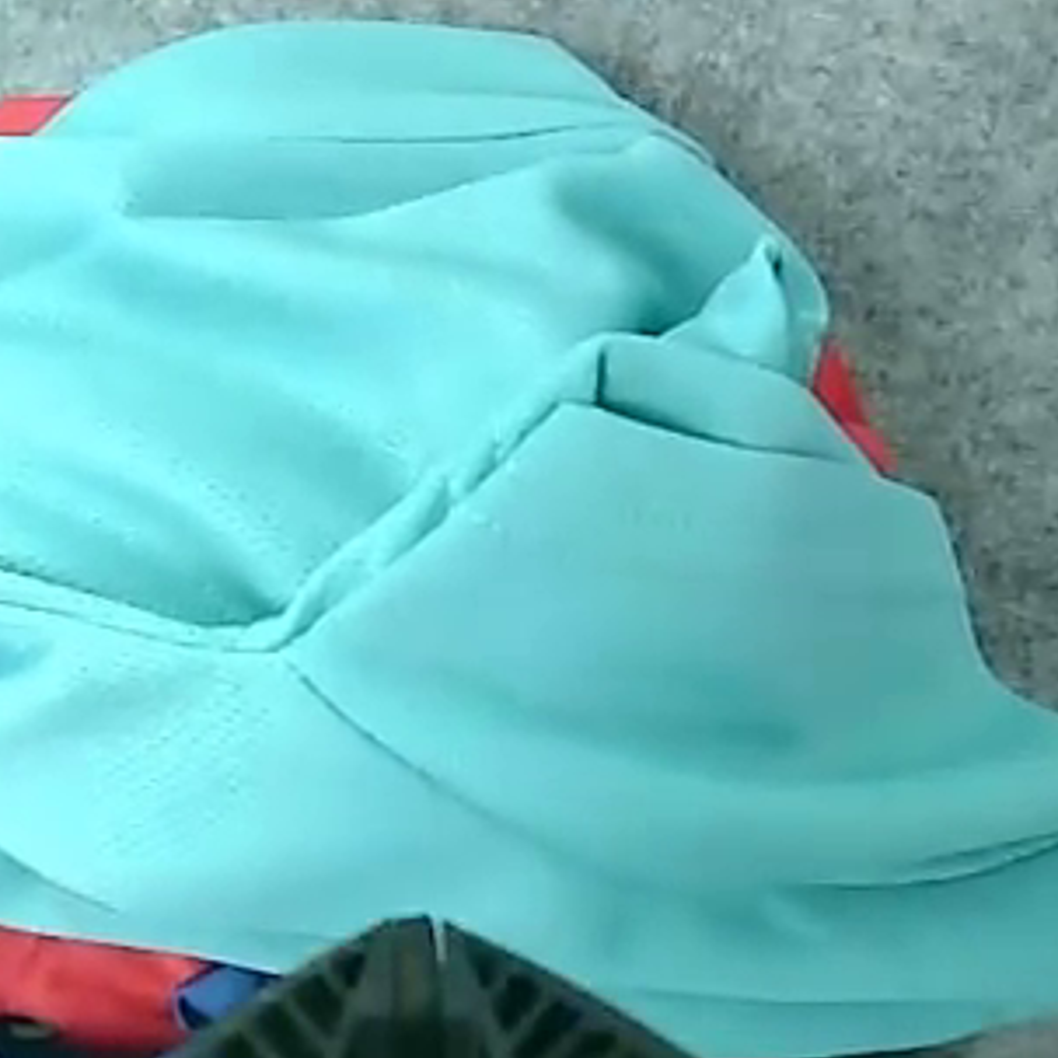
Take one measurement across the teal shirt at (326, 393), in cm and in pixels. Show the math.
Physical span ≈ 13.8 cm
Opposite edges: (216, 959), (398, 26)
Span in the image = √((398 - 216)² + (959 - 26)²) = 951 px
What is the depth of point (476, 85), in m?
0.229
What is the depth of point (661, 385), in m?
0.174
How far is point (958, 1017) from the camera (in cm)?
22.6
